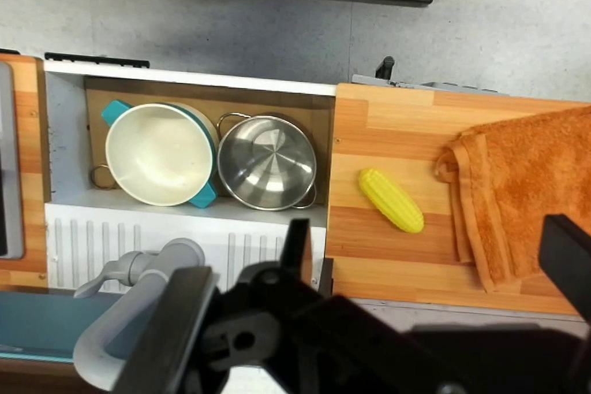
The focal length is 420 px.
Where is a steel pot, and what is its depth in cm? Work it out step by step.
Location: (267, 163)
Endpoints: (217, 163), (316, 163)
Span in the image = 316 - 217 = 99 px
Physical span ≈ 11.9 cm
Distance from the camera = focal length × physical span / span in the image = 420 × 11.9 / 99 = 50.5 cm
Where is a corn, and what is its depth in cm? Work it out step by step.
Location: (392, 201)
Endpoints: (359, 172), (422, 229)
Span in the image = √((422 - 359)² + (229 - 172)²) = 85 px
Physical span ≈ 9.4 cm
Distance from the camera = focal length × physical span / span in the image = 420 × 9.4 / 85 = 46.4 cm
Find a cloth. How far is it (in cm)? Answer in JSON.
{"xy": [549, 174], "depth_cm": 45.8}
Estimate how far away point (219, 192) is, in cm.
56.9
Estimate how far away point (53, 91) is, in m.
0.475
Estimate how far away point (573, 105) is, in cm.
46.6
